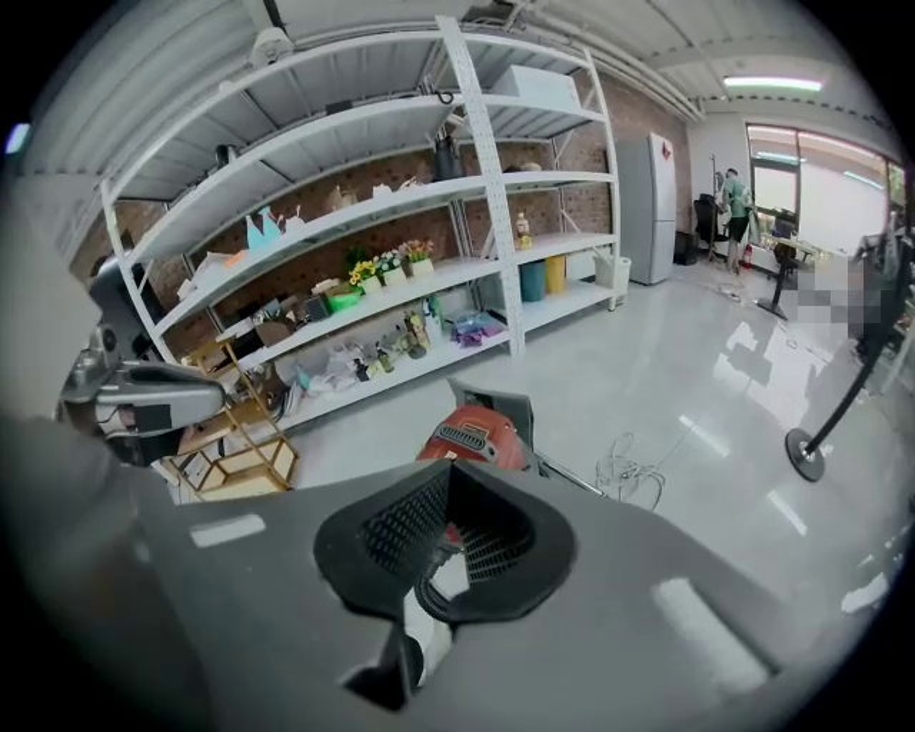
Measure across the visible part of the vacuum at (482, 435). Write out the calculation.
True size ≈ 18.2 cm
Edge pixels: (433, 430), (520, 439)
Size in pixels = √((520 − 433)² + (439 − 430)²) = 87 px
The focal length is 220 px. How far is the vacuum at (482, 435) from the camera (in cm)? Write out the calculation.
Depth = focal length × true size ÷ size in pixels = 220 × 18.2 ÷ 87 = 46.0 cm
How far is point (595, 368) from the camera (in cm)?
107.8
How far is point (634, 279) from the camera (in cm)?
184.3
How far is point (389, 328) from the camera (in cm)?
160.8
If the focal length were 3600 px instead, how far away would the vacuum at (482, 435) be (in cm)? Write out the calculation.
Depth = focal length × true size ÷ size in pixels = 3600 × 18.2 ÷ 87 = 753.1 cm
